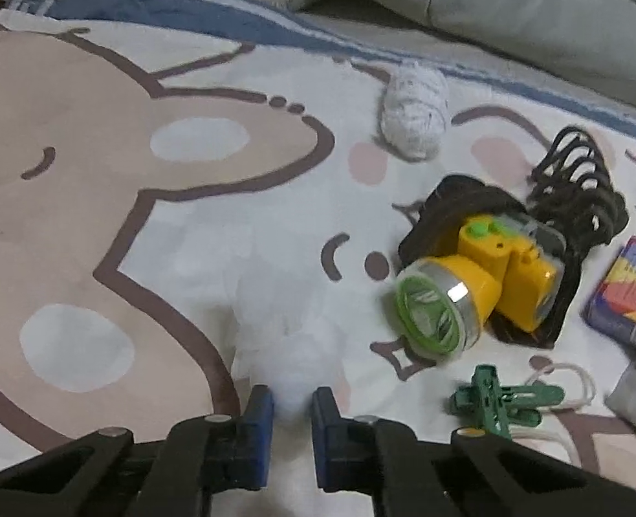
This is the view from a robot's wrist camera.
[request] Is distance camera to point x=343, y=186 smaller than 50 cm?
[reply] yes
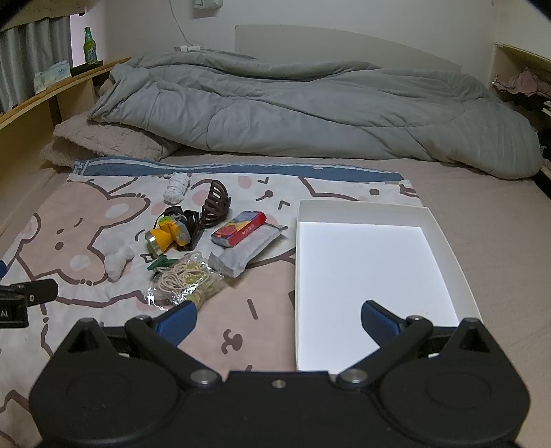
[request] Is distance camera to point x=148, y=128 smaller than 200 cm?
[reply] yes
